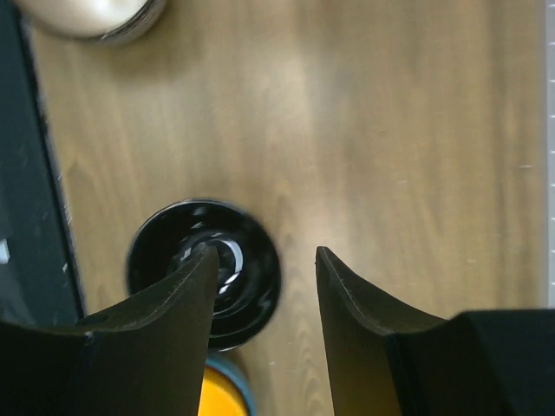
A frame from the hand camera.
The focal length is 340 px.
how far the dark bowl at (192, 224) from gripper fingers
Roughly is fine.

about 14 cm

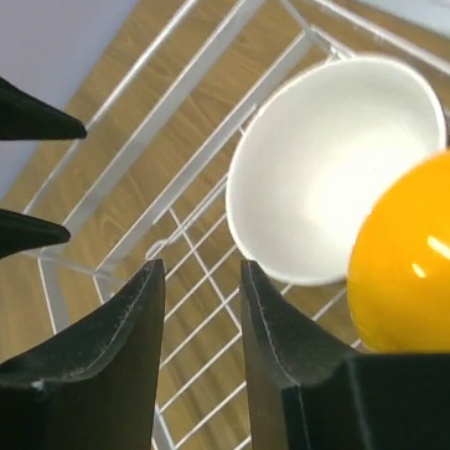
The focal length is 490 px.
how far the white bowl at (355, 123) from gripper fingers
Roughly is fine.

about 15 cm

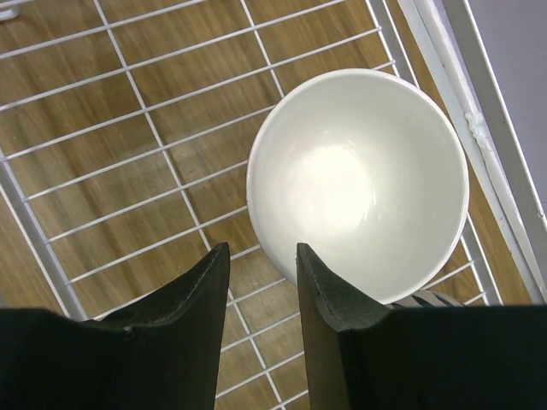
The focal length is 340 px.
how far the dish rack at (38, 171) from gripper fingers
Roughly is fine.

about 19 cm

